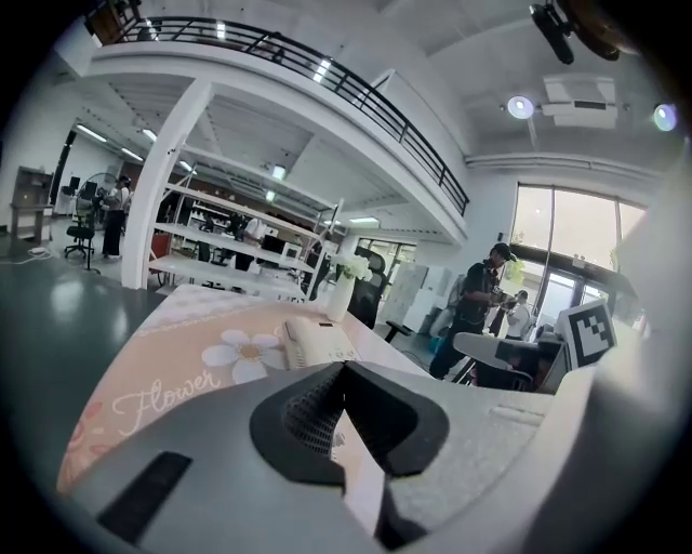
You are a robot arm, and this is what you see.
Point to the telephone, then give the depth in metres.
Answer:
x=314, y=341, 0.27 m
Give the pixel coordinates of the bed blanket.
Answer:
I can't spot any bed blanket.
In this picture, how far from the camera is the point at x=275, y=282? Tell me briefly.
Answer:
The camera is 2.11 m from the point at x=275, y=282.
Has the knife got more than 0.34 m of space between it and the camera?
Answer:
The camera can't see the knife from here.
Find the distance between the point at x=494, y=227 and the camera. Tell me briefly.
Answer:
2.80 m, roughly.
